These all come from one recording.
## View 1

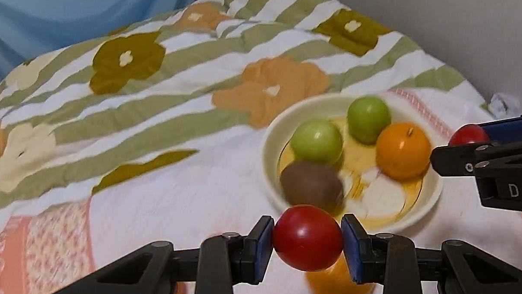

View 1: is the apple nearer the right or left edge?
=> right
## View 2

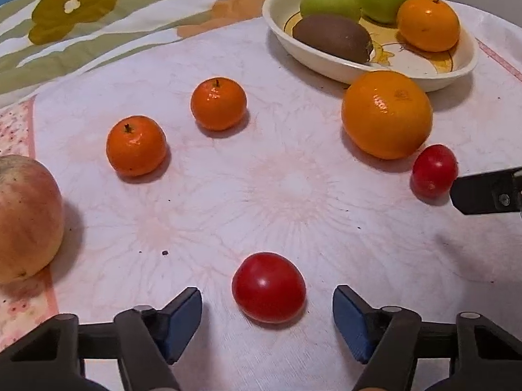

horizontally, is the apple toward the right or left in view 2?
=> left
